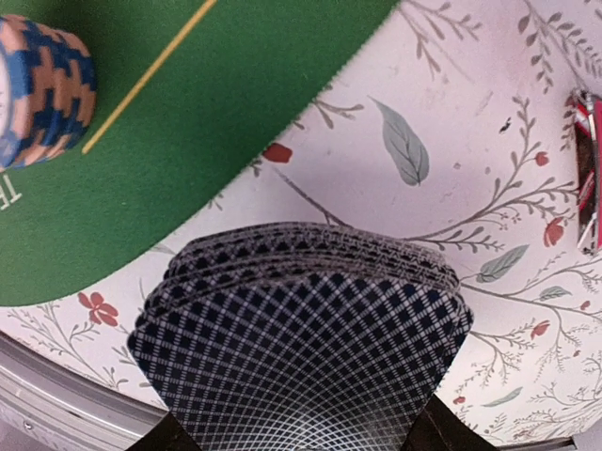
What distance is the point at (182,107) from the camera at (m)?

The camera is 0.075 m from the point at (182,107).

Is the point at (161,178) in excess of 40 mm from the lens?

yes

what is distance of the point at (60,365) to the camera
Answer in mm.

The camera is 125 mm from the point at (60,365).

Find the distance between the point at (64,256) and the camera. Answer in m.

Roughly 0.093 m.

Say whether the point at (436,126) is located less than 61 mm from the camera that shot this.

no

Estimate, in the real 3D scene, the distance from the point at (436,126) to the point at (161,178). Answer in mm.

roughly 78 mm

